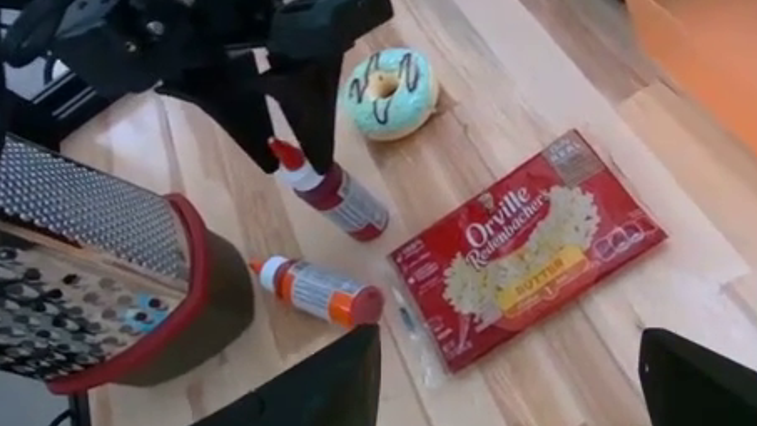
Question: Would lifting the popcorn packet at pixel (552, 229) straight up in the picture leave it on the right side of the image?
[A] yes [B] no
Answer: A

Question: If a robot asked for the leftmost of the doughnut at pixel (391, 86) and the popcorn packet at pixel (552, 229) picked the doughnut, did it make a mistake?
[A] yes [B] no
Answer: B

